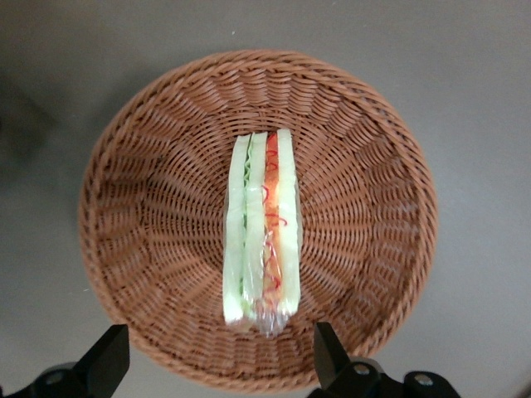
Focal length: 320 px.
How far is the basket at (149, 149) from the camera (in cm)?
26.5
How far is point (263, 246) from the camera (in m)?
0.217
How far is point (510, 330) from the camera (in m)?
0.342
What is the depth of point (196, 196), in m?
0.291
